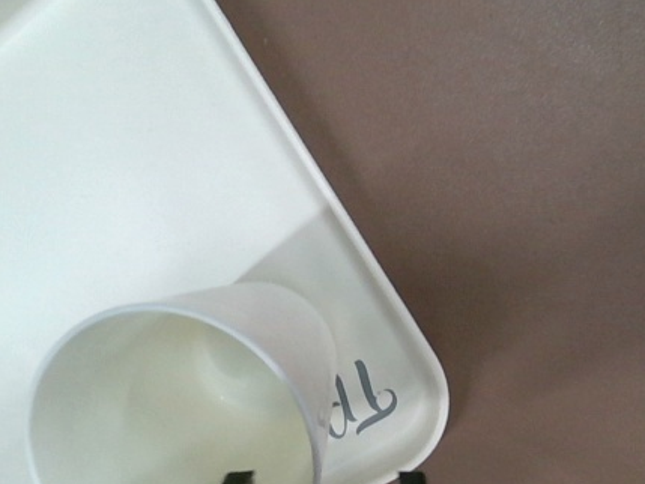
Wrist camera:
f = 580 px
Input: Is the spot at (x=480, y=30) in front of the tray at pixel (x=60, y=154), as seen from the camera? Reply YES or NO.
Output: YES.
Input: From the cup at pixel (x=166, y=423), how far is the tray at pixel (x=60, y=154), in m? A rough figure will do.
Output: 0.11 metres.
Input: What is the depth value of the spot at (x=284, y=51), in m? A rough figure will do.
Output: 0.21 metres.
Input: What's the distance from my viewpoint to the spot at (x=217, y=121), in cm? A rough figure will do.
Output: 21 centimetres.
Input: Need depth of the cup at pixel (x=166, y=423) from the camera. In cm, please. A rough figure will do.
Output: 20 centimetres.
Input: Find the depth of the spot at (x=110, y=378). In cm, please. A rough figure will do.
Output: 18 centimetres.
